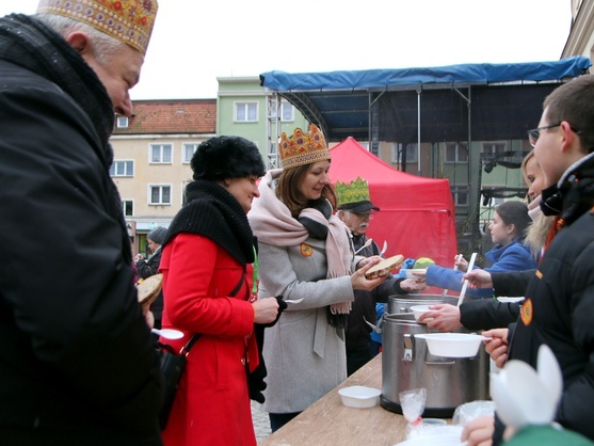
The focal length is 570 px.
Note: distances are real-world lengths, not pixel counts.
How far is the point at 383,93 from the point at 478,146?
8.87 ft

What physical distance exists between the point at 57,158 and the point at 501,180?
52.6ft

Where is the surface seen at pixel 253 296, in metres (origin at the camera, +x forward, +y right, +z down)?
(3.01, -0.23, 0.38)

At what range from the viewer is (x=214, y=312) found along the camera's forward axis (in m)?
2.40

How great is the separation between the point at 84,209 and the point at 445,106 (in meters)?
11.8

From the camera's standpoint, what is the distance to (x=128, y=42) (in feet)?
5.16

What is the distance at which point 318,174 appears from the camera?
10.7ft

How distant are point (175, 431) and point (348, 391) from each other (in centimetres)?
78

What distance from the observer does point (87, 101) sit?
4.46ft

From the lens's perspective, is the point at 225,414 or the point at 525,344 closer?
the point at 525,344

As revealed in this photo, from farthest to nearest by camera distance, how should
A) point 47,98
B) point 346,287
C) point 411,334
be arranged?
point 346,287 → point 411,334 → point 47,98

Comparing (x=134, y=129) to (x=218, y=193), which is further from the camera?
(x=134, y=129)

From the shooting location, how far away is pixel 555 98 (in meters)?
1.59

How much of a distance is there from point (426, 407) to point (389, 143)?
10838 millimetres

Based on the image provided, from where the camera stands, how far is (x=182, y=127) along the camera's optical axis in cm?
3946

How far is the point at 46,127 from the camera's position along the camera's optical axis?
3.68ft

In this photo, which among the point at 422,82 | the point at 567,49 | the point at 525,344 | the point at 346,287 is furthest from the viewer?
the point at 567,49

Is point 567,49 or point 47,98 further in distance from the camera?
point 567,49

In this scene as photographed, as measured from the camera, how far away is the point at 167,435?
246cm

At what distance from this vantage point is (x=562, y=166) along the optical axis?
1563 millimetres

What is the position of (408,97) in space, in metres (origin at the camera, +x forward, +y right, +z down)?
(12.12, 2.39, -2.67)

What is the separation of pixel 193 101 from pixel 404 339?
1595 inches

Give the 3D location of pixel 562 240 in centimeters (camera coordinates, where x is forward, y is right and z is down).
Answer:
(128, 61, 4)
